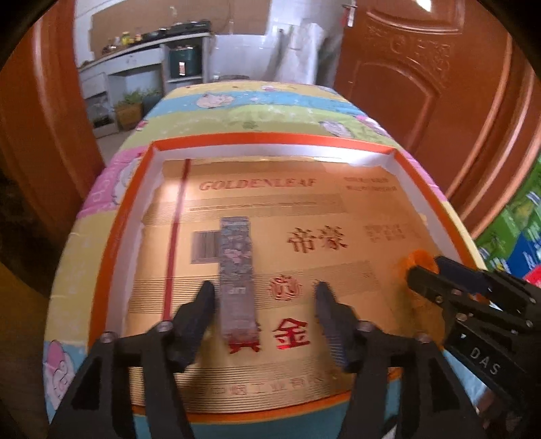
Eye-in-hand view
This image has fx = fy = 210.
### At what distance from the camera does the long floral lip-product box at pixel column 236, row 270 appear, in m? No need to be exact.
0.11

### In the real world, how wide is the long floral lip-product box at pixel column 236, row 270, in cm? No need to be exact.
2

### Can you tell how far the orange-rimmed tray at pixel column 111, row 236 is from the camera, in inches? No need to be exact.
4

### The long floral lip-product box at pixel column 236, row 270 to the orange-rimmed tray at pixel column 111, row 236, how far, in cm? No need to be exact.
9

